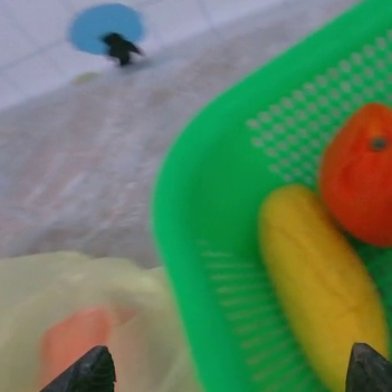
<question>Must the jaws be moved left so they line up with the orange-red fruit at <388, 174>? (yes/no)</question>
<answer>no</answer>
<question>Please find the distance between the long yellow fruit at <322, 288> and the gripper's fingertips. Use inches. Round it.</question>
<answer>around 5 inches</answer>
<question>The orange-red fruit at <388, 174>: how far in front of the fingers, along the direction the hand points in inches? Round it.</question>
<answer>around 5 inches</answer>
